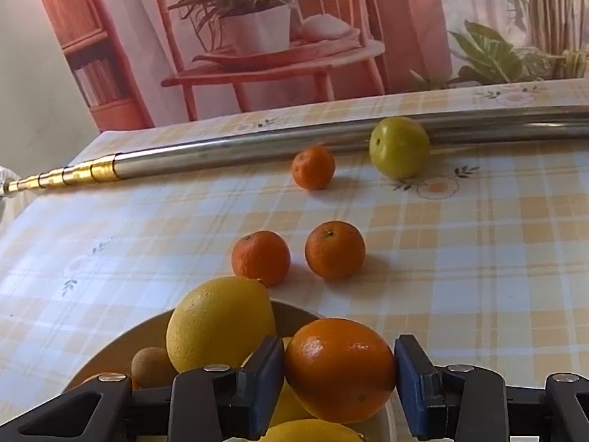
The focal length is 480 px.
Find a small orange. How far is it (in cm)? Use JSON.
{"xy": [259, 256], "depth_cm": 29.8}
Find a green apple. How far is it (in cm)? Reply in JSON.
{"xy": [398, 145], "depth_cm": 34.9}
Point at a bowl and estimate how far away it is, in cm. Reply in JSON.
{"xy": [116, 354], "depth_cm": 25.9}
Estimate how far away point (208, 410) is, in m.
0.079
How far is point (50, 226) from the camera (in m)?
0.470
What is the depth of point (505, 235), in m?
0.296
